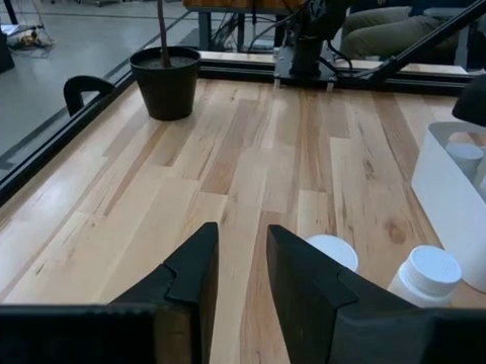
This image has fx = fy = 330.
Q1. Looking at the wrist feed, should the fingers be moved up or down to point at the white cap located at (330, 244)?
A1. down

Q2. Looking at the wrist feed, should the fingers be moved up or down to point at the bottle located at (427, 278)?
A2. down

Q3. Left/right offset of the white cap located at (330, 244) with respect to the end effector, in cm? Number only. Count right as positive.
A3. +8.3

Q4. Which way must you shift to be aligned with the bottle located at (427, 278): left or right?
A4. right

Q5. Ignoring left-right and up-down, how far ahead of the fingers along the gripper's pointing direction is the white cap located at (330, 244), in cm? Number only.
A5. 14.0

